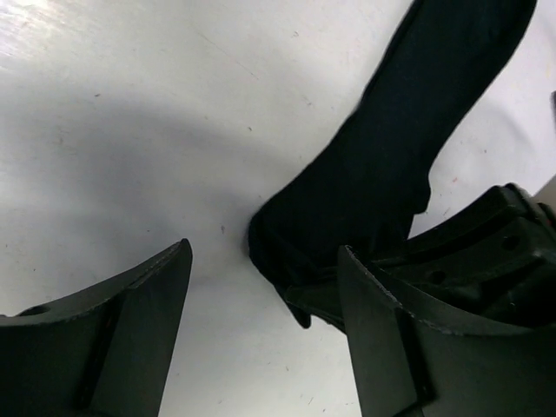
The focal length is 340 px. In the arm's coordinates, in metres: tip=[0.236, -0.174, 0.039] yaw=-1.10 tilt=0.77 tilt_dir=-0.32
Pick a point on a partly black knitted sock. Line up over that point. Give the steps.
Partly black knitted sock: pixel (358, 195)
Spot straight below the gripper: (229, 226)
Gap right in the picture ≈ 0.089 m
Gap up in the picture ≈ 0.001 m
Picture right, in the arm's axes = (cos(yaw), sin(yaw)) = (cos(-1.10), sin(-1.10)) = (0.454, -0.891)
Picture up, in the arm's axes = (-sin(yaw), cos(yaw)) = (0.891, 0.454)
Move = gap right × picture right + gap up × picture up = 0.089 × (0.454, -0.891) + 0.001 × (0.891, 0.454) = (0.041, -0.079) m
Goal = tip + move = (0.236, -0.174) + (0.041, -0.079) = (0.277, -0.253) m
Length of the move = √(0.041² + (-0.079)²) = 0.089 m
Lined up before moving (within 0.02 m)? 0.089 ≥ 0.02, so no
